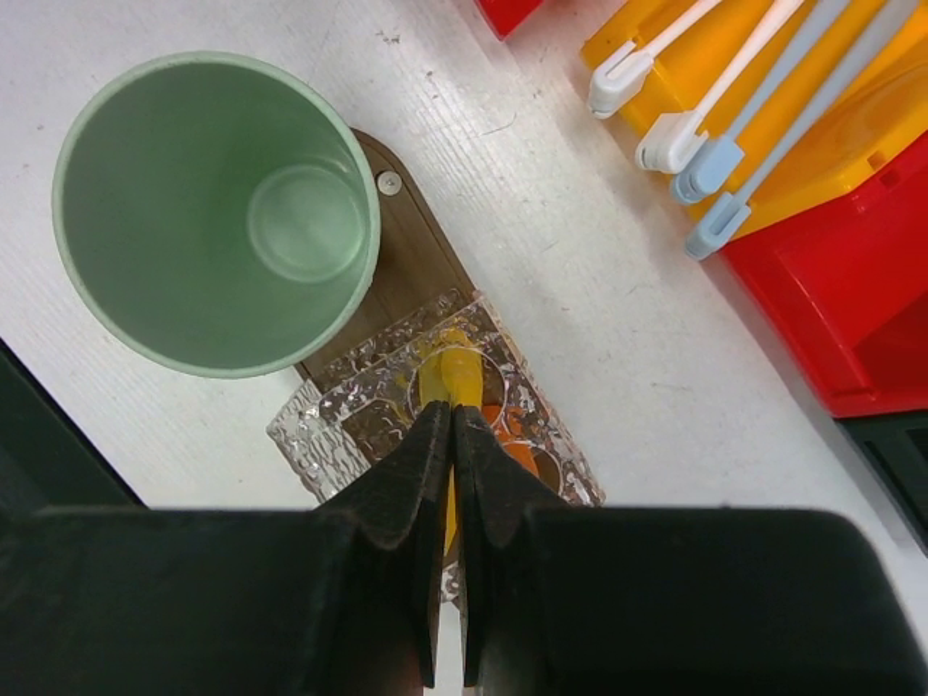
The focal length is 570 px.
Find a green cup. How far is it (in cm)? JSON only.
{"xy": [219, 218], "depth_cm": 24.2}
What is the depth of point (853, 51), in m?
0.279
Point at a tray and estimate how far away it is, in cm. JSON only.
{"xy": [413, 254], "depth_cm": 28.5}
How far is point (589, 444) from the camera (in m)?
0.341
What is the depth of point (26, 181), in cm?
29.4
